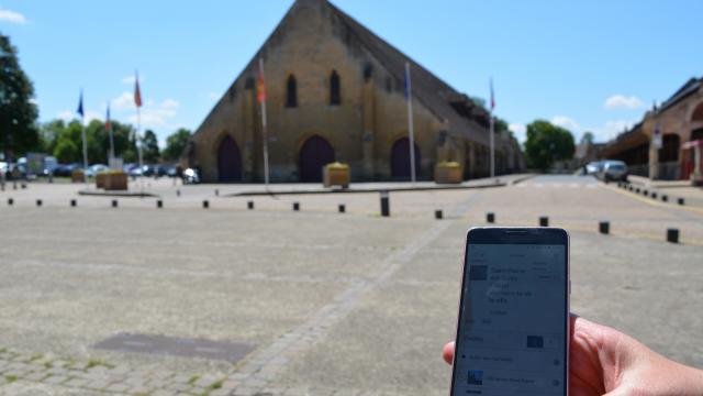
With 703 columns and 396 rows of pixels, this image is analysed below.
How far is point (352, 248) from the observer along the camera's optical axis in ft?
36.3

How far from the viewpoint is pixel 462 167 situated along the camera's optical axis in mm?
44750

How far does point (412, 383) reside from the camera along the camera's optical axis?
4453 millimetres

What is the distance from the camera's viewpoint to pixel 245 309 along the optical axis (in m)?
6.67

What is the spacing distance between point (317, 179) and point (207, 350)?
134 feet

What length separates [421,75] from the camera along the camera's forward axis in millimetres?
61188

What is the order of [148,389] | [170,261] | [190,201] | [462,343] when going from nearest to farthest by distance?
1. [462,343]
2. [148,389]
3. [170,261]
4. [190,201]

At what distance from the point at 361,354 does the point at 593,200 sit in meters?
20.1

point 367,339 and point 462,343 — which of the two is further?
point 367,339

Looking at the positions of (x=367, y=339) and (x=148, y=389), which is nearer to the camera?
(x=148, y=389)

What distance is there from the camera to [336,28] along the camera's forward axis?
146 ft

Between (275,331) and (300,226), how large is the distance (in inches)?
353

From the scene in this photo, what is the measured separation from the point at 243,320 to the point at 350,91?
39.5 meters

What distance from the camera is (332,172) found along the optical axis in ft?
111

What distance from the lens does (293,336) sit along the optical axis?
5.66m

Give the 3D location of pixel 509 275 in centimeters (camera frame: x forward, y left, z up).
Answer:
(191, -52, -25)

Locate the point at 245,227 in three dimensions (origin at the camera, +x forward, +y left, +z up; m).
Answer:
(14.73, 2.68, -0.74)

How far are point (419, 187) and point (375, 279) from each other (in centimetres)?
2541

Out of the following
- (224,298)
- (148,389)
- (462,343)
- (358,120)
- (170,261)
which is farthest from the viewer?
(358,120)

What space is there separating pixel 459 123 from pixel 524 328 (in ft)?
169

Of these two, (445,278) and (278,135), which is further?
(278,135)

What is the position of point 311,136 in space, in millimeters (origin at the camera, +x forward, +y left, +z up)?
(46312, 3190, 4850)

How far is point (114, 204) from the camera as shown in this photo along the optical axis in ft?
71.7
